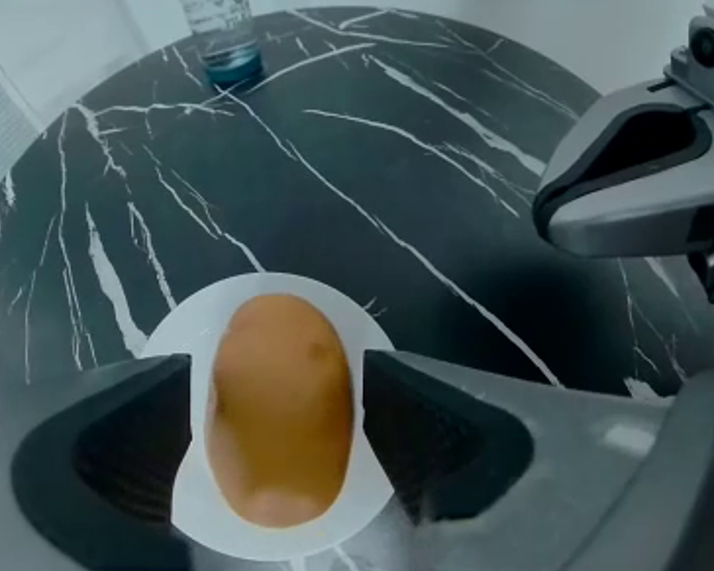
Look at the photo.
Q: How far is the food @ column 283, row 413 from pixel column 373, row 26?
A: 44.7 centimeters
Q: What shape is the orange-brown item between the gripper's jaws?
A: It is a smooth oval.
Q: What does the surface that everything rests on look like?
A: It is a dark, rounded surface with white marble-like veins.
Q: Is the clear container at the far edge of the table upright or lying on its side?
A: Upright
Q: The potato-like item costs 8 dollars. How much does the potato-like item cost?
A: It costs 8 dollars.
